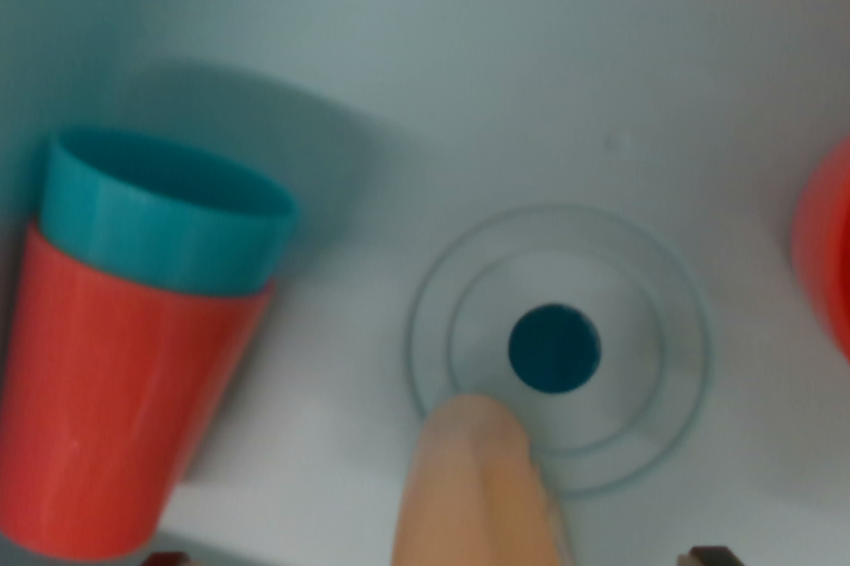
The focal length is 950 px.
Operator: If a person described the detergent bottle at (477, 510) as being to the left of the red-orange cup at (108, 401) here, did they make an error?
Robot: yes
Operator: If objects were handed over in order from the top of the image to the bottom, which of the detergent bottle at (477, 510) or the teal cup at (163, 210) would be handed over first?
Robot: the teal cup
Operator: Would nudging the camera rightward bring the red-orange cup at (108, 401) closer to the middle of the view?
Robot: no
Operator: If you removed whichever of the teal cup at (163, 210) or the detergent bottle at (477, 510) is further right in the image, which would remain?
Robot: the teal cup
